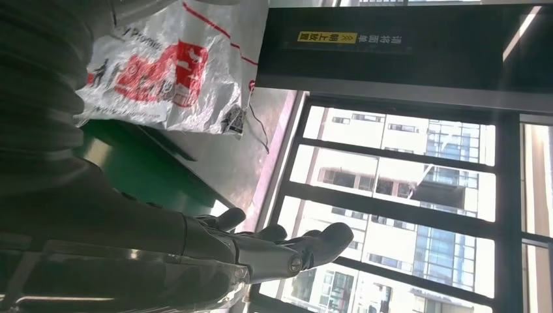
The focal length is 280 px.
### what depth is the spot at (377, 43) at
about 16.5 inches

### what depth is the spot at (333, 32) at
about 17.5 inches

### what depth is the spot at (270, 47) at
about 18.2 inches

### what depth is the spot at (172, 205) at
about 20.0 inches

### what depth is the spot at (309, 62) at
about 17.1 inches

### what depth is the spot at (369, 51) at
about 16.4 inches

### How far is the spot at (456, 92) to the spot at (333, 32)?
about 7.9 inches

